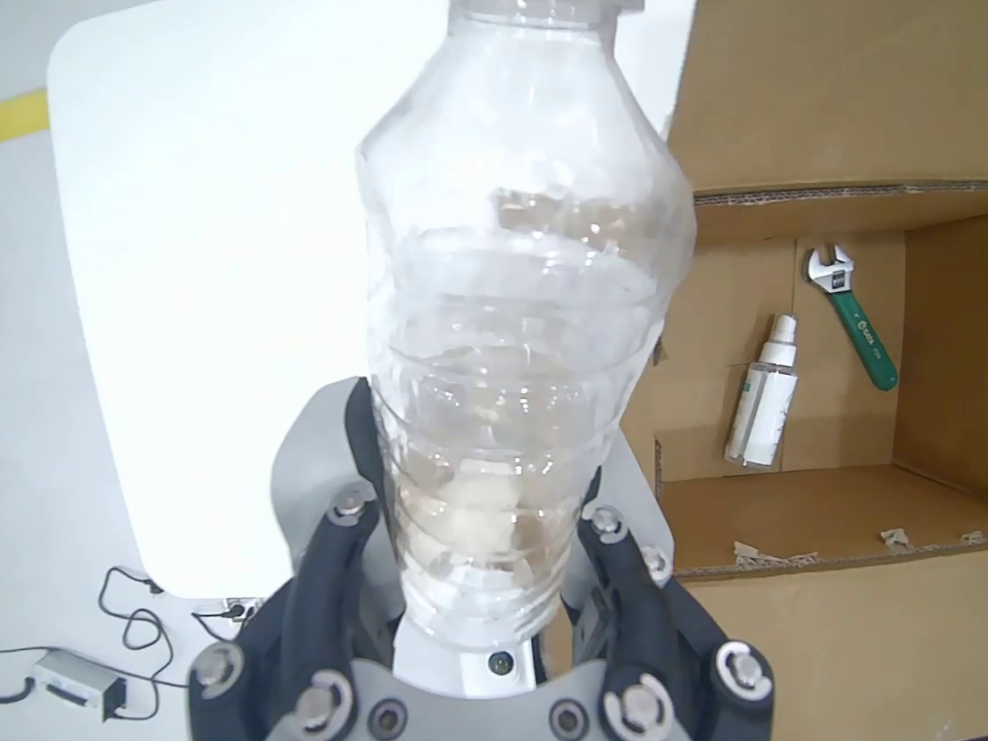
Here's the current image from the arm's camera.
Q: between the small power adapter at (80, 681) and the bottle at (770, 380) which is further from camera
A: the small power adapter
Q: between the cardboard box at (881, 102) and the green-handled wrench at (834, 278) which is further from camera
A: the green-handled wrench
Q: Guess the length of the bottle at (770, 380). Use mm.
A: 131 mm
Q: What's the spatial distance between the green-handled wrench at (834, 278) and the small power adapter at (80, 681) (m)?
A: 1.967 m
